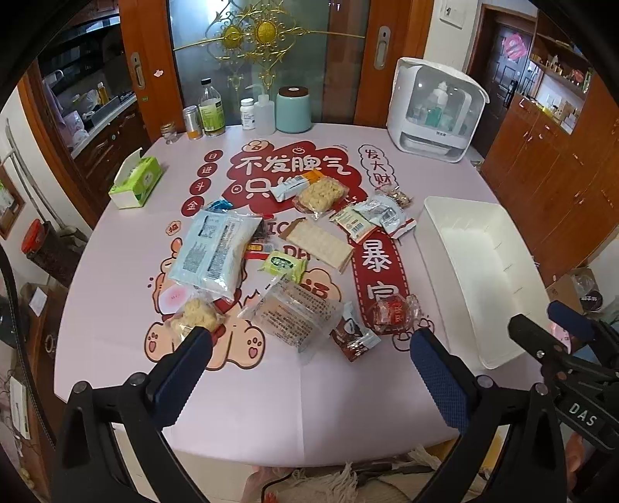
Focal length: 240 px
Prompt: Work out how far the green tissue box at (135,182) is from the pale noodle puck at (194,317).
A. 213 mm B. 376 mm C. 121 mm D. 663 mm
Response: B

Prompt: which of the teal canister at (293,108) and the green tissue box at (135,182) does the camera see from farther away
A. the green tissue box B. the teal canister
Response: B

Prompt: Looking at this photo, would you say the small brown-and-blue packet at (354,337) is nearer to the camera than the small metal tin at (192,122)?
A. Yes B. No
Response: A

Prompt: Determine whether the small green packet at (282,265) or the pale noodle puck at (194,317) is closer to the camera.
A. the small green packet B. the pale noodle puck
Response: B

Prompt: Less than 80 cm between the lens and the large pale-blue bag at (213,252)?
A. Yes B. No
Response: A

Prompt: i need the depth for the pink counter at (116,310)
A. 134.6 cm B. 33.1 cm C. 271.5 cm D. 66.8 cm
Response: B

